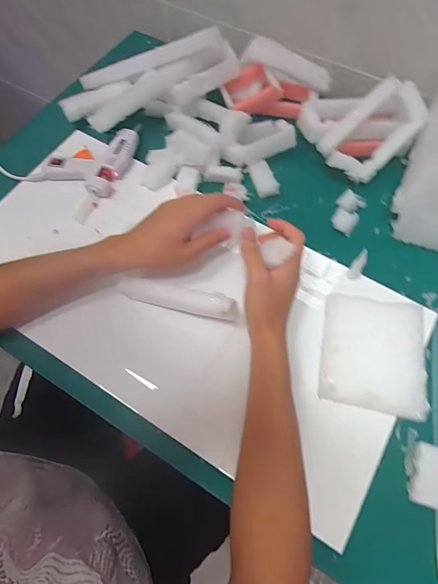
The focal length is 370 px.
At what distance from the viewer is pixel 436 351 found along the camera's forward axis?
454mm

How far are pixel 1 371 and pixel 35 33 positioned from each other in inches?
38.06

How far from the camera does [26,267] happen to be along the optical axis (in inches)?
16.59

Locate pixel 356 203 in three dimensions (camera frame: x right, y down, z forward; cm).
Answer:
(20.2, -12.9, 54.1)

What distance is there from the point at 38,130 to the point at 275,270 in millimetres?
468

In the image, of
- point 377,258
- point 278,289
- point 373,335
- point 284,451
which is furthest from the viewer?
point 377,258

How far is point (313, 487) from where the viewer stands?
394 mm

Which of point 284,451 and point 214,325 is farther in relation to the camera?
point 214,325

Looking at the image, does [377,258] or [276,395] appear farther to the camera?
[377,258]

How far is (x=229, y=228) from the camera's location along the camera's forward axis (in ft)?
1.456

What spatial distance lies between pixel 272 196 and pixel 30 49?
0.917 metres

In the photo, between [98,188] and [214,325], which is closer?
[214,325]

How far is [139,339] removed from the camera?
48.3cm

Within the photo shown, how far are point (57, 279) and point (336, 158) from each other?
41.4cm

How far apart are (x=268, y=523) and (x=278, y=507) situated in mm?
17

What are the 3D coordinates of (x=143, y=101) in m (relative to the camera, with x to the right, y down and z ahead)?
(-0.119, -0.299, 0.582)

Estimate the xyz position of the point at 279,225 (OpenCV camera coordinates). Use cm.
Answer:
(7.1, -7.8, 43.1)

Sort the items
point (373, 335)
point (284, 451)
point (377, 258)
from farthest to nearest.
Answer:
point (377, 258), point (373, 335), point (284, 451)

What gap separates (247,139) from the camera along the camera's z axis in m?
0.548

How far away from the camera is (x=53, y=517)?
0.358 metres

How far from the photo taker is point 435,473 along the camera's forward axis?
1.270ft

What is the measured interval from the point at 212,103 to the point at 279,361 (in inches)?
16.79

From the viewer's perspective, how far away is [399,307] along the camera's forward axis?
452 millimetres
